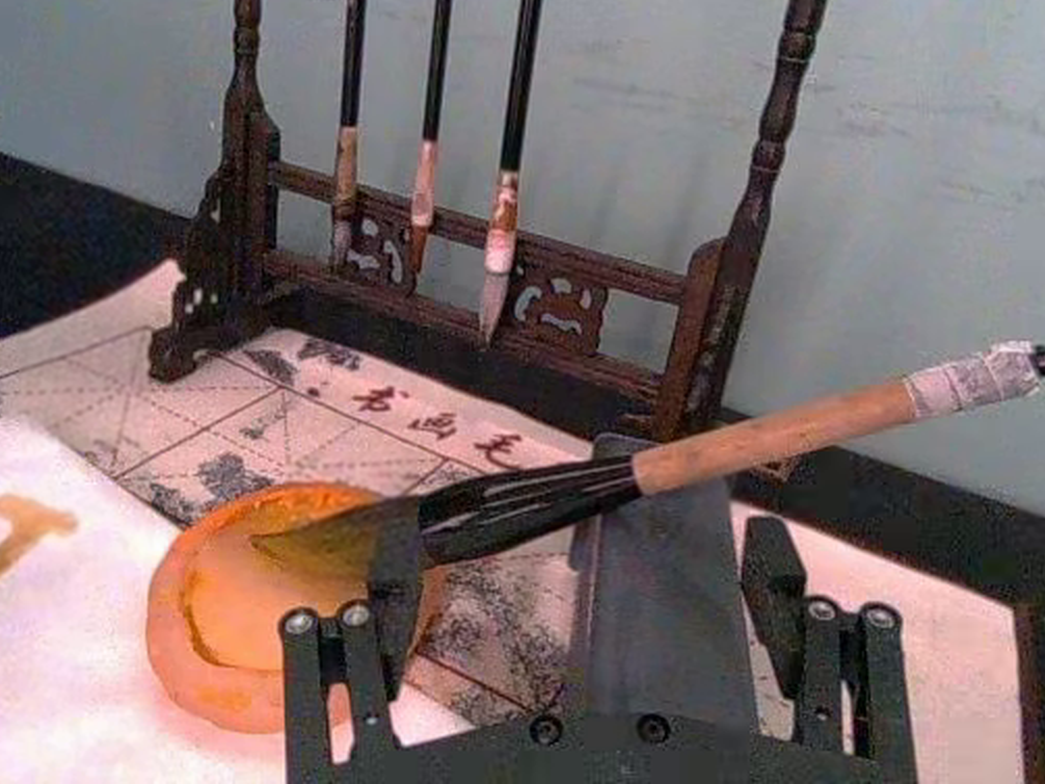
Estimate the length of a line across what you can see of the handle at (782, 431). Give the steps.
Actual size ≈ 10.9 cm
Endpoints: (635, 471), (1034, 364)
Size in the image = √((1034 - 635)² + (471 - 364)²) = 413 px
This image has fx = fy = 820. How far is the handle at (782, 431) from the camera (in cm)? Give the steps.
Distance from the camera = focal length · actual size / size in the image = 820 · 10.9 / 413 = 21.6 cm
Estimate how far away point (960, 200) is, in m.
0.383
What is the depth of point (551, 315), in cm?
36.8
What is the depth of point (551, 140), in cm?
46.9
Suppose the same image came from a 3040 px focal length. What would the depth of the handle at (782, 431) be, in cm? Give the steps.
Distance from the camera = focal length · actual size / size in the image = 3040 · 10.9 / 413 = 80.2 cm
